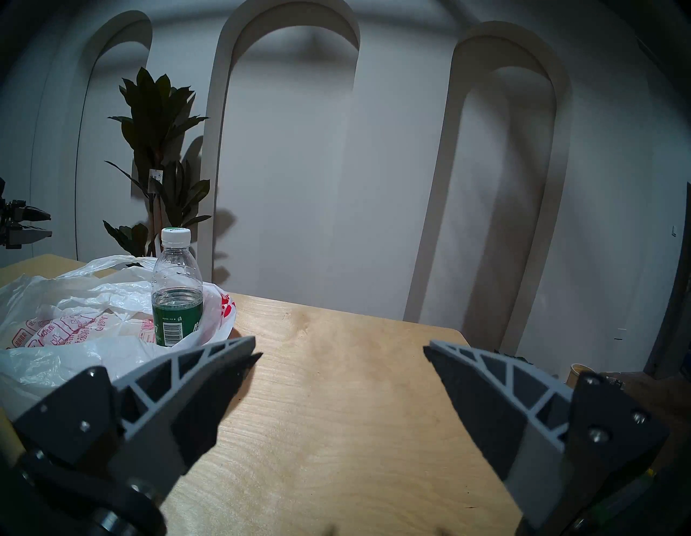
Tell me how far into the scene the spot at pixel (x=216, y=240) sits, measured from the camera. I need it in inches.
68 inches
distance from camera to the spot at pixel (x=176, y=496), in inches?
7 inches
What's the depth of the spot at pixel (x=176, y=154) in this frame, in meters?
1.40 meters
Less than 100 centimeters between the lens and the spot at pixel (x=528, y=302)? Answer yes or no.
no
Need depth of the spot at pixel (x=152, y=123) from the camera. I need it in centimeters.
113 centimeters
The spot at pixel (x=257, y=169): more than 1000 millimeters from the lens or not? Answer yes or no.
yes
